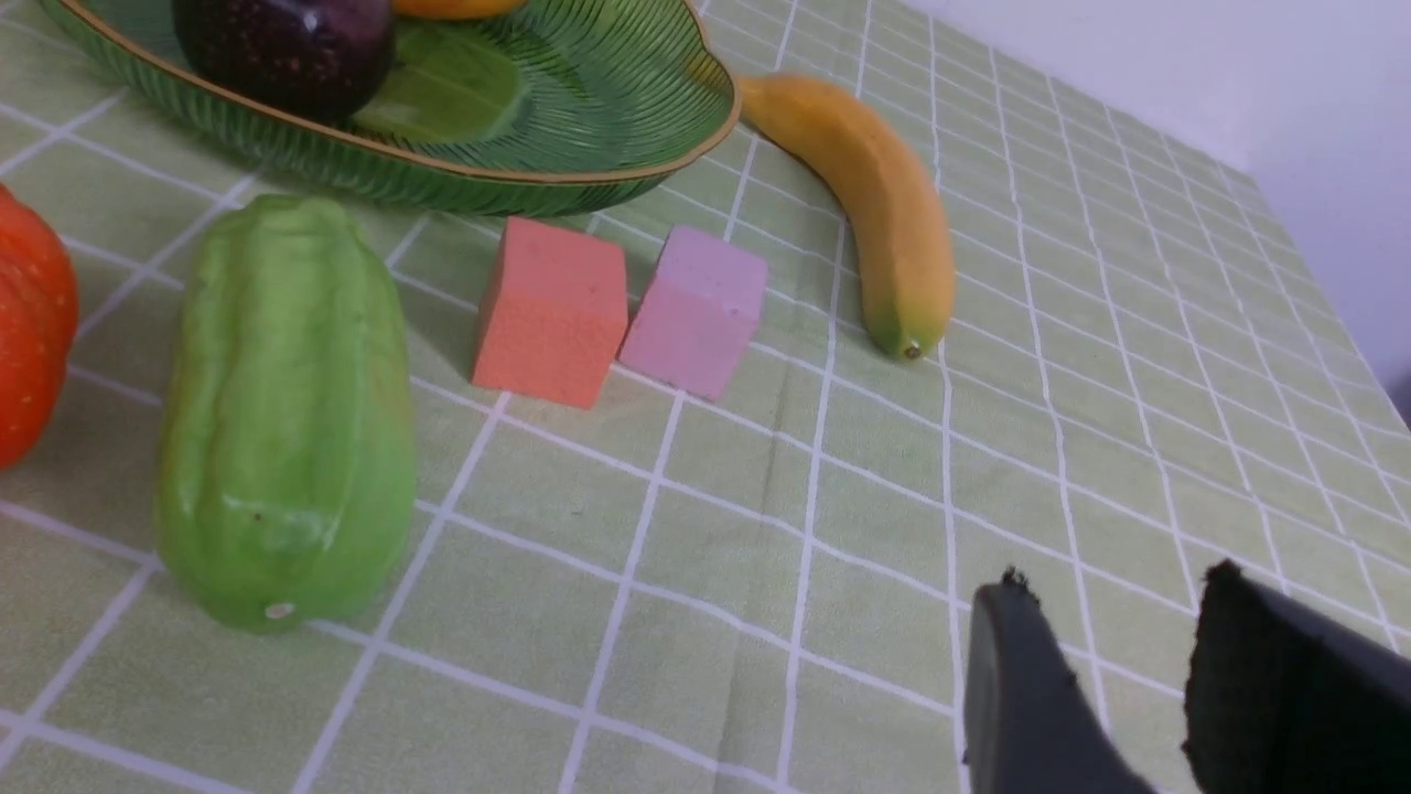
[request] Could you estimate how far the gourd seen at x=287, y=467 is from the camera, in centimeters?
[reply] 18.9 centimeters
[request] How wide is the orange cube from the gripper's point of view, in centimeters?
[reply] 3.9 centimeters
[request] Estimate depth: the orange cube. In centimeters, please.
[reply] 26.7 centimeters
[request] Please report the distance between the lens and the plate. In centimeters, please.
[reply] 40.5 centimeters
[request] Calculate the distance from the orange cube seen at x=556, y=293 to the gourd seen at x=287, y=467. In centimeters, please.
[reply] 9.6 centimeters
